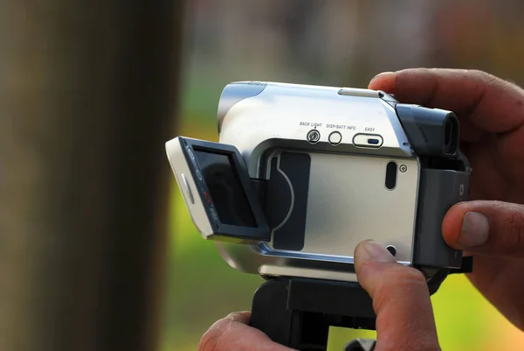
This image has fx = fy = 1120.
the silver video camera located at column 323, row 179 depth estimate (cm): 47.2
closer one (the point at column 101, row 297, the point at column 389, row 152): point at column 389, row 152
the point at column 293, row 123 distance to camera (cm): 47.3
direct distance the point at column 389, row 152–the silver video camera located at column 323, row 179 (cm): 3.0
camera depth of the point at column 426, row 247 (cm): 46.5
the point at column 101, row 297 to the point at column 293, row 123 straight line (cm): 15.9
